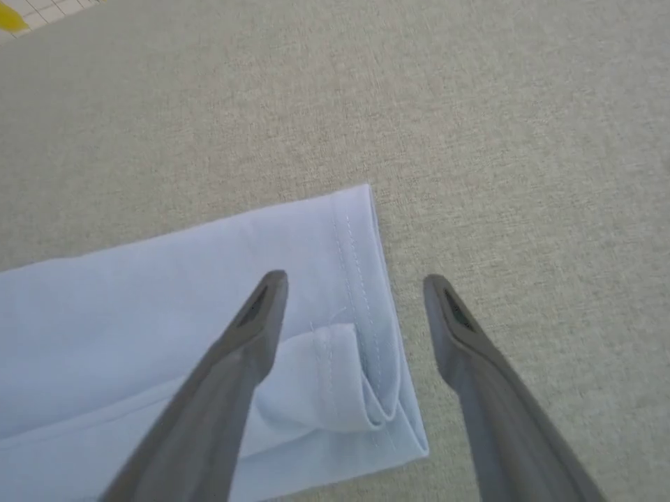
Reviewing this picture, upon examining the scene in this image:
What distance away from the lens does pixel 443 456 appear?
5.25 inches

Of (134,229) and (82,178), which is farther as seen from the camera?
(82,178)

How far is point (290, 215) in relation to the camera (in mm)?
167

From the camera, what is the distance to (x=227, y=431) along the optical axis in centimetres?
6.5

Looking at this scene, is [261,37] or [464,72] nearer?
[464,72]

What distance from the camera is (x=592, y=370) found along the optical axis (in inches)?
5.26

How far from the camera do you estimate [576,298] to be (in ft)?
0.468

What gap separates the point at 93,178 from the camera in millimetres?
212

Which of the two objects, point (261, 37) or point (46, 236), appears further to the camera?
point (261, 37)

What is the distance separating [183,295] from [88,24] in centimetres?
29.4

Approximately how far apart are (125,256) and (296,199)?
92 millimetres

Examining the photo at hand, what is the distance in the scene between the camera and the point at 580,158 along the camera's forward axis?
162 millimetres

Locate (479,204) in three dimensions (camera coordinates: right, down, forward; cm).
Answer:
(6.8, -2.2, 16.2)

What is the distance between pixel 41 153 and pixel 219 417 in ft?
0.861

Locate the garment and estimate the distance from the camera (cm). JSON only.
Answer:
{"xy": [105, 335], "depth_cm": 16.9}

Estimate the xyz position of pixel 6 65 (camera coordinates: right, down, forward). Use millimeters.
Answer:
(-294, -167, 300)

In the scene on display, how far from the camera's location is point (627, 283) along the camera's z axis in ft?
0.465

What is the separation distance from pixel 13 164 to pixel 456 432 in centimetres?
31.5
